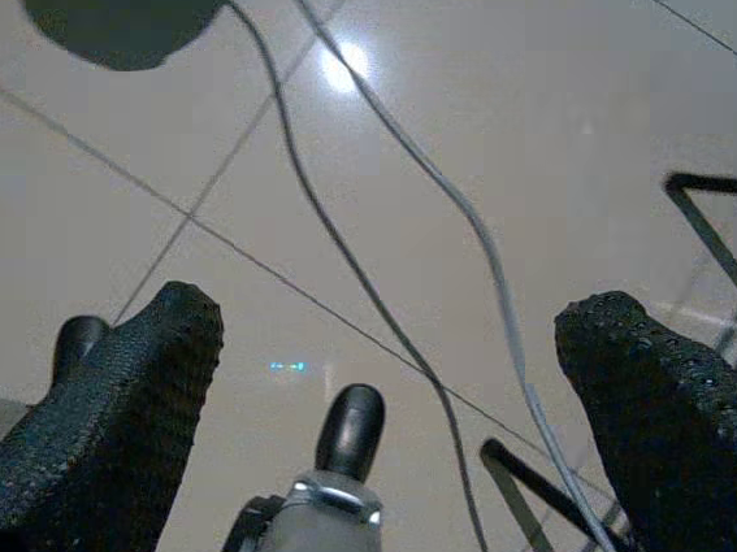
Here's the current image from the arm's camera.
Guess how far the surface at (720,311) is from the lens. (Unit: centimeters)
Depth: 70.7 centimeters.

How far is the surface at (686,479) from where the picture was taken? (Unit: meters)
Depth: 0.069 meters.

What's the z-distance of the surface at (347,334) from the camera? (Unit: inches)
About 26.2 inches.

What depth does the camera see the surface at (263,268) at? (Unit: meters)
Roughly 0.663 meters.

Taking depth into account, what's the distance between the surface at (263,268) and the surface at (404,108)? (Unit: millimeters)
Approximately 281 millimeters.

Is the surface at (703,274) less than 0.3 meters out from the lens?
No.

